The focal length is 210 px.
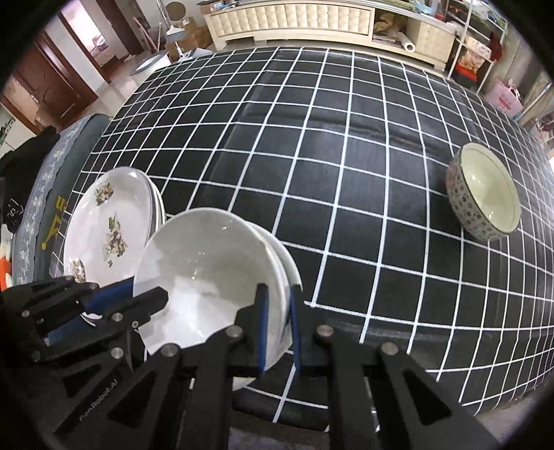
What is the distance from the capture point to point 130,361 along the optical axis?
6.8 cm

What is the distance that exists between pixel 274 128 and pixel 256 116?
0.036 m

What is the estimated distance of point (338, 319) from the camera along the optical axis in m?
0.160

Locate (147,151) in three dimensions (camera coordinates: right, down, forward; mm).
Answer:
(-193, -124, 253)

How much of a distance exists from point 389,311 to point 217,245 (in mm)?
149

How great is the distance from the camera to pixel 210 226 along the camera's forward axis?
12.6 cm

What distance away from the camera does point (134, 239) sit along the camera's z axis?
0.184m

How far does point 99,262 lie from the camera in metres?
0.184

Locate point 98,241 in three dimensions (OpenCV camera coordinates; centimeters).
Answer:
(-22.1, 0.7, 19.2)

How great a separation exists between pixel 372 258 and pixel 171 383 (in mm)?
171

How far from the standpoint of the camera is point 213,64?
0.308 metres

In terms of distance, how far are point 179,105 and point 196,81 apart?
0.074 metres

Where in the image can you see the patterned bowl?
[485, 197]

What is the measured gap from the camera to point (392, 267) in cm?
16.6

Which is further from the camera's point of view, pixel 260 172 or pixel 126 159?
pixel 126 159

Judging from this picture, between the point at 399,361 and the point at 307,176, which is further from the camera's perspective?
the point at 307,176

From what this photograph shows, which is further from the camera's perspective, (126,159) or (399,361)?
(126,159)

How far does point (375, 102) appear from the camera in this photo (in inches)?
8.77
